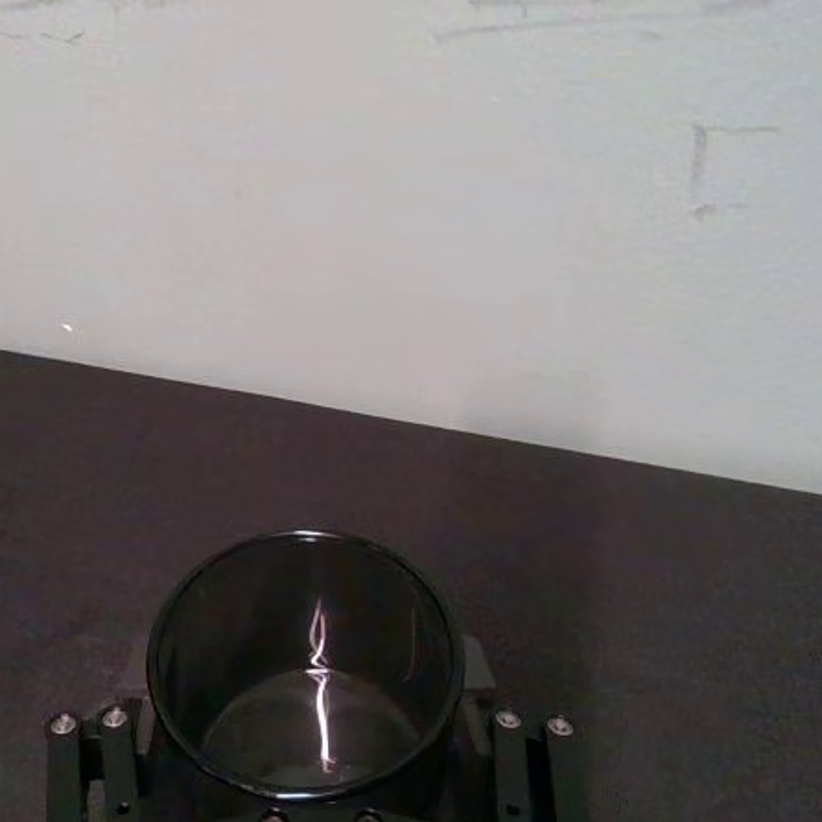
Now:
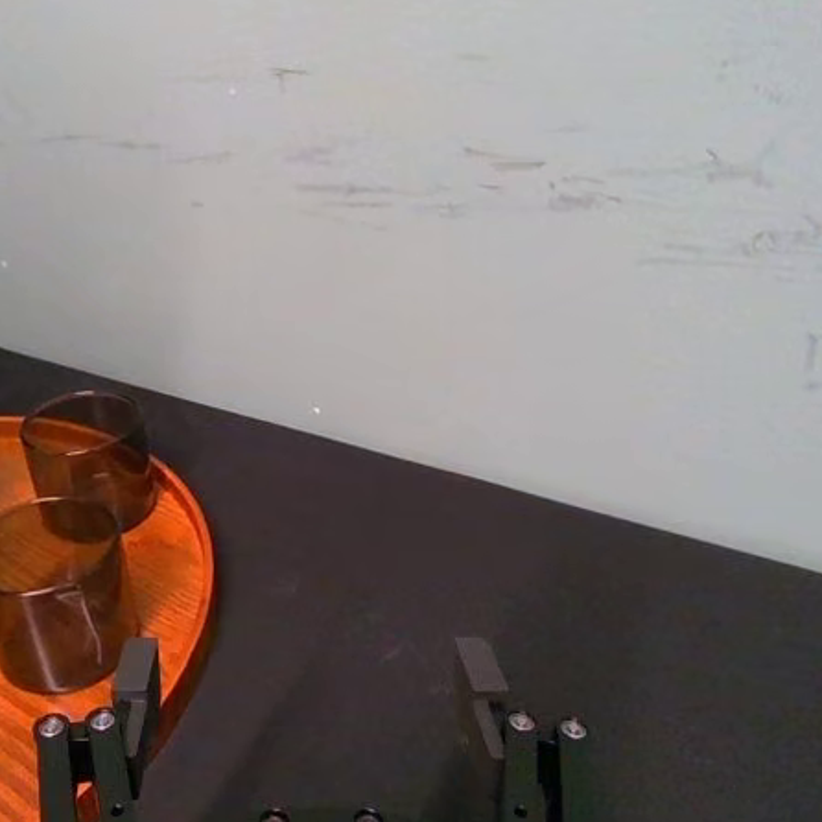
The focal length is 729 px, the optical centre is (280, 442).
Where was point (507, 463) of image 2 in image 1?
[313, 372]
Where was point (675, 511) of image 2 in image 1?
[534, 413]
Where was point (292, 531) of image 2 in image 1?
[0, 511]
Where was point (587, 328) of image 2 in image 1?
[381, 160]
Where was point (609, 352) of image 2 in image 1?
[417, 194]
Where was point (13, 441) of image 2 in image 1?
out of view
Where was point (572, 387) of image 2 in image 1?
[376, 254]
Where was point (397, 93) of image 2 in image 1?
out of view
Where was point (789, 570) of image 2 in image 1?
[685, 479]
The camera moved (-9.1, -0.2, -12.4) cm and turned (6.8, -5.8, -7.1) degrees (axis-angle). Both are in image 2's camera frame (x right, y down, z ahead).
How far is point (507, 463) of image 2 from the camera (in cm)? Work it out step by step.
Match in image 1: (313, 372)
Lens distortion: small
Corrected for the turn = (313, 372) rotated by (-6.8, 5.8, 7.1) degrees = (390, 468)
Parallax in x = 390 − 507 = -117 px
Pixels from centre = 390 − 280 = 110 px
Depth = (focal length × move right − pixels from centre × move ahead) / parallax = (729 × (-9.1) − 110 × (-12.4)) / (-117) = (-6633.9 − (-1364)) / (-117) = -5269.9 / (-117) = 45.0 cm
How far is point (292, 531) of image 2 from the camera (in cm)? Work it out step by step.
Match in image 1: (0, 511)
Lens distortion: small
Corrected for the turn = (0, 511) rotated by (-6.8, 5.8, 7.1) degrees = (67, 565)
Parallax in x = 67 − 292 = -225 px
Pixels from centre = 67 − 280 = -213 px
Depth = (focal length × move right − pixels from centre × move ahead) / parallax = (729 × (-9.1) − (-213) × (-12.4)) / (-225) = (-6633.9 − 2641.2) / (-225) = -9275.1 / (-225) = 41.2 cm
